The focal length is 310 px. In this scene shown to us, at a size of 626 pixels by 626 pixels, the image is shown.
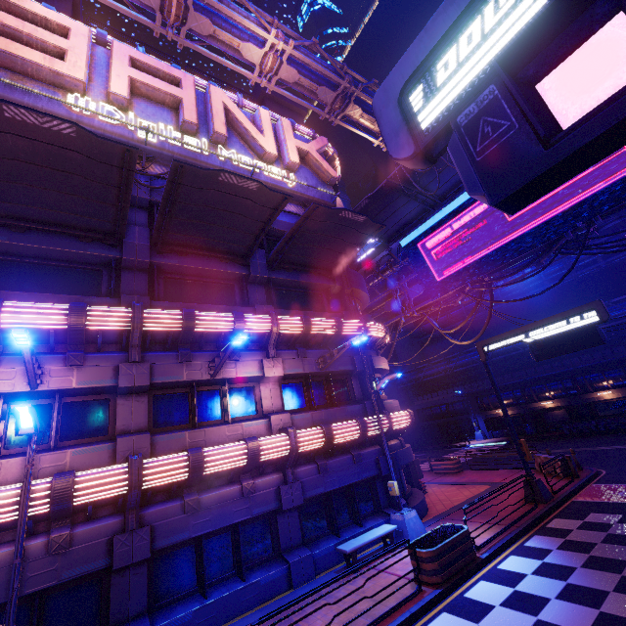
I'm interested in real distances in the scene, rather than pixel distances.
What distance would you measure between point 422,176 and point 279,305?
9.99 m

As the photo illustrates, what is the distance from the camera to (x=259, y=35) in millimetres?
16406

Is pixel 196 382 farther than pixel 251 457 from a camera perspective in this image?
Yes

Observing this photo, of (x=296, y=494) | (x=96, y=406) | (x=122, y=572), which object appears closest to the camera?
(x=122, y=572)

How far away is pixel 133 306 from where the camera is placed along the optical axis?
33.3 feet

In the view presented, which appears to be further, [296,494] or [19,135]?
[296,494]

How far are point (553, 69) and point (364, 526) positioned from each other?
14.7 m

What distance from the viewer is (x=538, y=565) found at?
9.02 meters

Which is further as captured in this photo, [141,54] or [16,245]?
[141,54]

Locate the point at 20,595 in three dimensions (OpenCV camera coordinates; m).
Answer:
(-6.71, 6.46, 7.17)

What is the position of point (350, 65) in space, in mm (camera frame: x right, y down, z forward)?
(8475, -55800, 70438)

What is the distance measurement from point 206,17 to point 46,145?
42.0ft

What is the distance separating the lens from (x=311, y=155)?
18.0 m

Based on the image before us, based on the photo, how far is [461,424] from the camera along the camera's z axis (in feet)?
136

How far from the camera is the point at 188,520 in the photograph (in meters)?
9.42

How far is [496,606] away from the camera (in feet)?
25.0

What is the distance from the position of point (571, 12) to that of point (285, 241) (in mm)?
12822

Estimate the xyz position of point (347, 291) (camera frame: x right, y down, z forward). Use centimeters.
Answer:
(191, -116, 1720)

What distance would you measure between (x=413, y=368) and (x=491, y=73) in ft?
153

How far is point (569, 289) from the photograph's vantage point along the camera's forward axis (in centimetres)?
4784

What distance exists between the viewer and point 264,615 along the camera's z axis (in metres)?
6.41

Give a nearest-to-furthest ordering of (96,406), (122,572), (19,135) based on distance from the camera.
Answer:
1. (19,135)
2. (122,572)
3. (96,406)

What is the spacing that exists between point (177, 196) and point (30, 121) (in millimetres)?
3793
